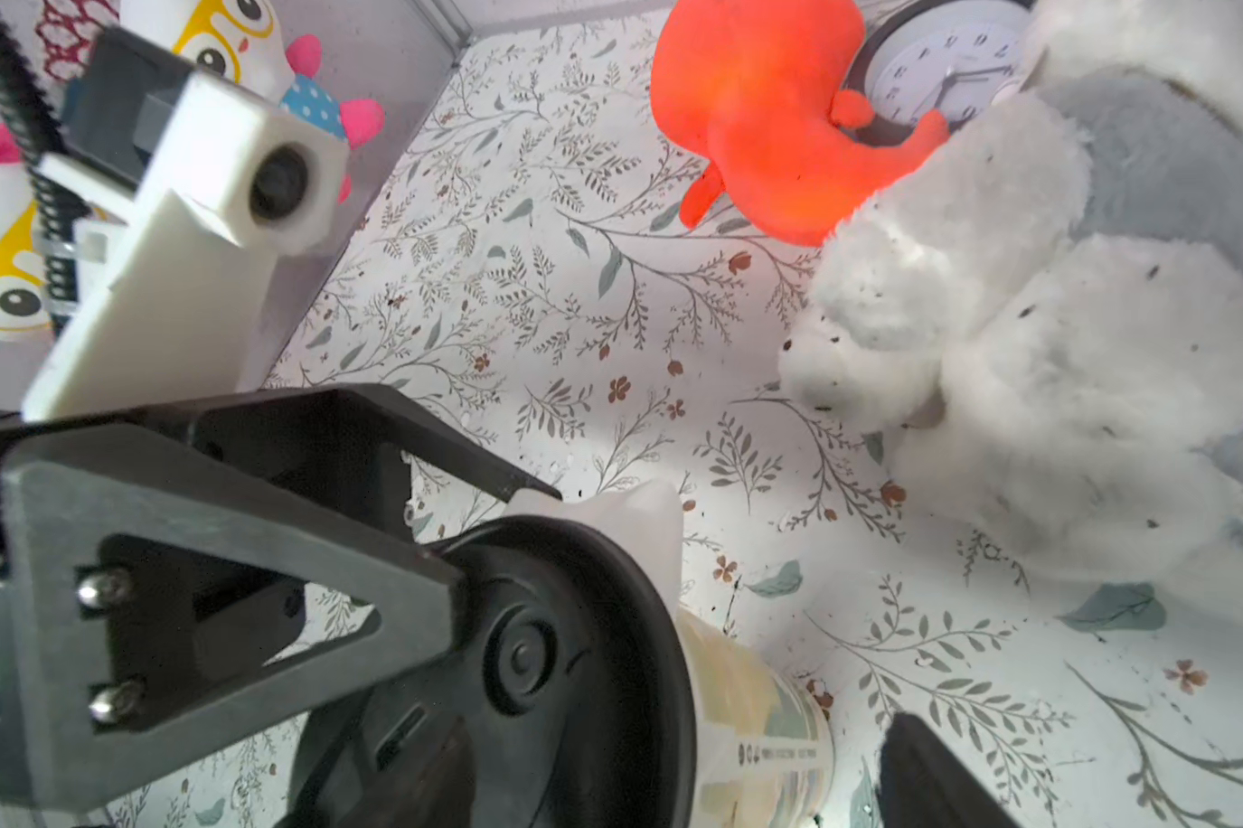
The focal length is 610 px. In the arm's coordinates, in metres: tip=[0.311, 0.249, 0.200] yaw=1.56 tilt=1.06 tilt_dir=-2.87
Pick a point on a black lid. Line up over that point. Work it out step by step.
Black lid: at (560, 679)
Where the gripper would land: (889, 777)
Gap right in the image ≈ -0.025 m
Gap up in the image ≈ 0.011 m
Image right, in the arm's axes = (cos(yaw), sin(yaw)) = (cos(1.56), sin(1.56)) = (0.011, 1.000)
Image up, in the arm's axes = (-sin(yaw), cos(yaw)) = (-1.000, 0.011)
Move = gap right * image right + gap up * image up = -0.025 * (0.011, 1.000) + 0.011 * (-1.000, 0.011) = (-0.011, -0.025) m
Target = tip + move = (0.311, 0.249) + (-0.011, -0.025) = (0.300, 0.224) m
Distance to move = sqrt((-0.011)^2 + (-0.025)^2) = 0.027 m
Lined up before moving (within 0.02 m)? 0.027 >= 0.02, so no
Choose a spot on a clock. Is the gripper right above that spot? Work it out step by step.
Clock: at (939, 58)
Where the gripper would land: (889, 777)
Gap right in the image ≈ 0.086 m
Gap up in the image ≈ 0.325 m
Image right, in the arm's axes = (cos(yaw), sin(yaw)) = (cos(1.56), sin(1.56)) = (0.011, 1.000)
Image up, in the arm's axes = (-sin(yaw), cos(yaw)) = (-1.000, 0.011)
Move = gap right * image right + gap up * image up = 0.086 * (0.011, 1.000) + 0.325 * (-1.000, 0.011) = (-0.324, 0.090) m
Target = tip + move = (0.311, 0.249) + (-0.324, 0.090) = (-0.013, 0.339) m
Distance to move = sqrt((-0.324)^2 + 0.090^2) = 0.336 m
Lined up (within 0.02 m)? 0.336 >= 0.02, so no
